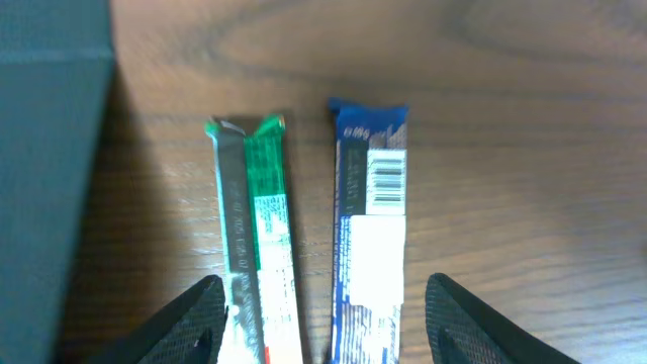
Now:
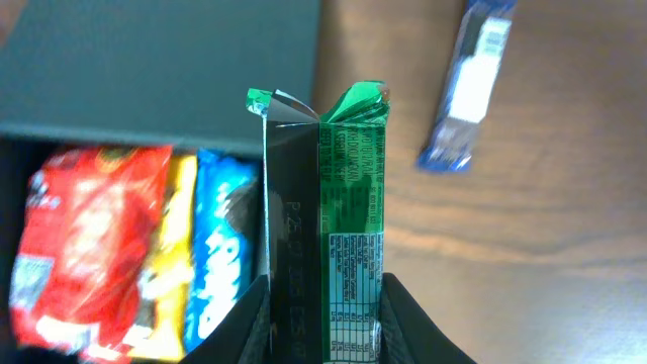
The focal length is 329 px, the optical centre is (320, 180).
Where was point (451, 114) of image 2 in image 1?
[352, 299]
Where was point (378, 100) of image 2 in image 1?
moved
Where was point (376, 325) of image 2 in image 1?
moved
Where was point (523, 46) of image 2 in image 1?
[442, 165]
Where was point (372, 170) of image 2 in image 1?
moved
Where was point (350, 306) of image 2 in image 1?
moved
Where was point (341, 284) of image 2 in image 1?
moved
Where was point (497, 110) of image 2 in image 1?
[425, 266]
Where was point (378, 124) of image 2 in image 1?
moved
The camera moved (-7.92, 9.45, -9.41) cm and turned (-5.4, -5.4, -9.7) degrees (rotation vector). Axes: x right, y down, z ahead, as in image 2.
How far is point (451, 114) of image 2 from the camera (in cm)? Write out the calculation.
Same point in image 1: (352, 299)
Lens distortion: small
With the camera's turn undone = (352, 299) rotated by (5.4, 5.4, 9.7) degrees = (364, 272)
Disparity in y = 272 − 114 = 158 px
Pixels from centre = 272 − 180 = 92 px
Depth = (focal length × move down − pixels from centre × move ahead) ÷ disparity = (329 × 9.45 − 92 × (-9.41)) ÷ 158 = (3109.05 − (-865.72)) ÷ 158 = 3974.77 ÷ 158 = 25.2 cm
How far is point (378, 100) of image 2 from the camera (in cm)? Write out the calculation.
Same point in image 1: it moved, so can't triangulate
Depth ≈ 7.9 cm
